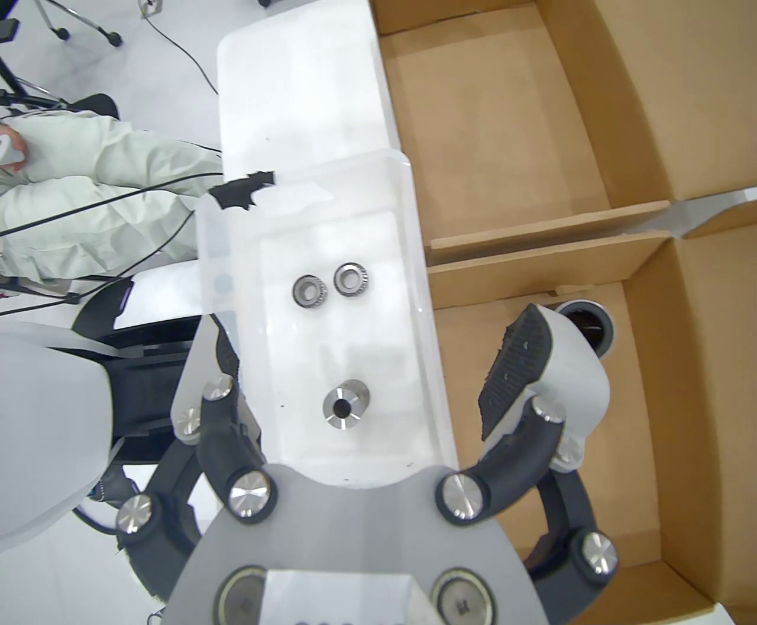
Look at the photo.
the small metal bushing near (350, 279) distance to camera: 31.9 centimetres.
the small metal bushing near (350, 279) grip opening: 3.8 centimetres.
